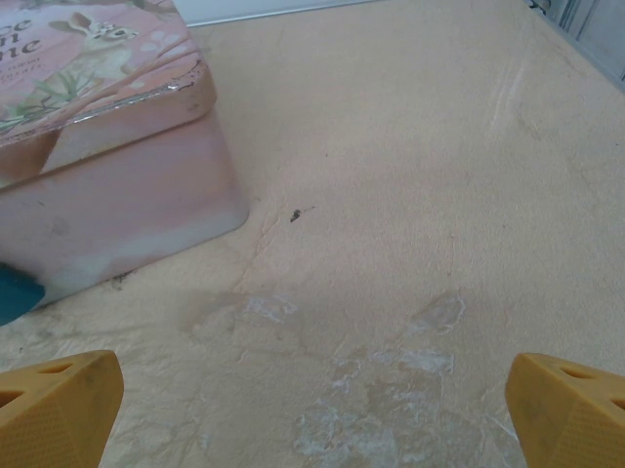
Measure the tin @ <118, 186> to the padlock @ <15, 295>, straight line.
2.6in
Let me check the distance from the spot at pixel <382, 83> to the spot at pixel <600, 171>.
5.8in
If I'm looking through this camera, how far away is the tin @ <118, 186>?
6.2in
